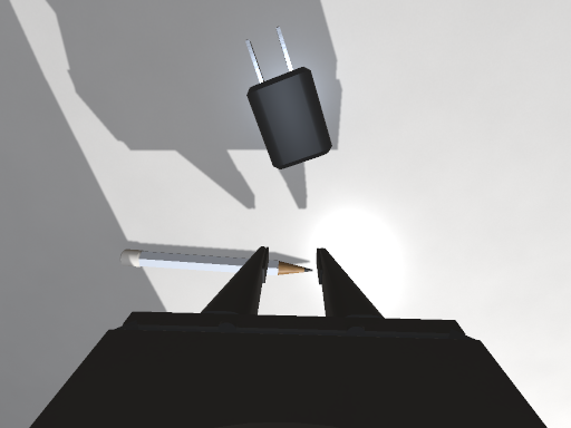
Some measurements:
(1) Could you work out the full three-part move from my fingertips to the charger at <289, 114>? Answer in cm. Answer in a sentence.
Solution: The charger at <289, 114> is 0.2 centimeters to the left, 6.3 centimeters up and 0.1 centimeters back.
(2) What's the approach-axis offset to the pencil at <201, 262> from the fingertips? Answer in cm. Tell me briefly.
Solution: Around 1.6 centimeters to go.
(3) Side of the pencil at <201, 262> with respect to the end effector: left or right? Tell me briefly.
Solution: From what I can see, left.
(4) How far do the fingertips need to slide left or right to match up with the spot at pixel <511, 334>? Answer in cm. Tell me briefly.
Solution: From here, 14.3 centimeters to the right.
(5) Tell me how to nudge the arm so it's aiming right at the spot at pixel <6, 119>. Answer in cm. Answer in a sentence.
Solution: Slide 14.1 centimeters to the left and 5.9 centimeters up.
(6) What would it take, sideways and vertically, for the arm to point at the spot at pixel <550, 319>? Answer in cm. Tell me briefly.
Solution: 16.4 centimeters to the right and 6.1 centimeters down.
